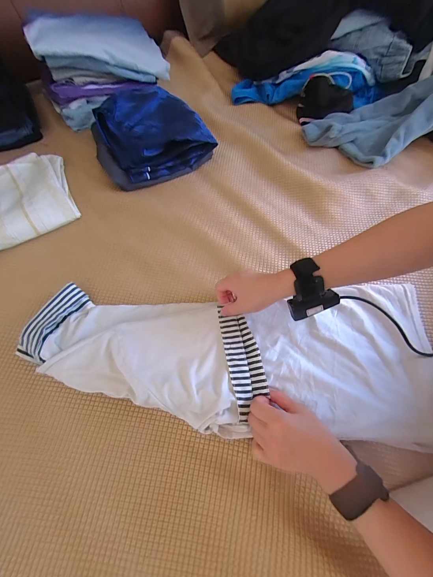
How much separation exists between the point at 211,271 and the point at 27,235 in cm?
36.8

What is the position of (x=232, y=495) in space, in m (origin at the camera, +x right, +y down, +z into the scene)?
(0.021, 0.271, 0.319)

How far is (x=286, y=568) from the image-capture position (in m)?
0.288

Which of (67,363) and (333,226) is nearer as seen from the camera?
(67,363)

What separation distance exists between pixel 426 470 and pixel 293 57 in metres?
1.006

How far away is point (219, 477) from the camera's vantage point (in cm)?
32.8

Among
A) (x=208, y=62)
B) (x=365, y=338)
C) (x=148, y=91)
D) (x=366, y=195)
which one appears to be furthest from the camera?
(x=208, y=62)

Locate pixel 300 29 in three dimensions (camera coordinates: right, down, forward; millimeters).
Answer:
(229, -706, 664)

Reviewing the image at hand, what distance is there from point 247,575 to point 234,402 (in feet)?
0.620

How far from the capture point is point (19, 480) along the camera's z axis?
1.041 feet

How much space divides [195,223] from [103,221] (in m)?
0.193

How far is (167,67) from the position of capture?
67.5cm

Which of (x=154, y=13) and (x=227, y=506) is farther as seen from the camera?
(x=154, y=13)

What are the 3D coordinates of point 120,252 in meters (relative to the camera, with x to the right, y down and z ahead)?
(-0.188, -0.071, 0.479)

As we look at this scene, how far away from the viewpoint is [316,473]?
296mm

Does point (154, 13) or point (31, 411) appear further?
point (154, 13)

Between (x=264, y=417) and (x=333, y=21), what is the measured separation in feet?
3.121

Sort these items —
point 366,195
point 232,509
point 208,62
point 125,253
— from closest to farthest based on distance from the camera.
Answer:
1. point 232,509
2. point 125,253
3. point 366,195
4. point 208,62

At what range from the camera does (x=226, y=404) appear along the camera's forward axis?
1.090 feet

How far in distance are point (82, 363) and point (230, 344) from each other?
222mm

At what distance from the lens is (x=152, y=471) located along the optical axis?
0.327 metres

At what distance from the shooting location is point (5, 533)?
0.969ft

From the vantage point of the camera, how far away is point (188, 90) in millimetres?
717
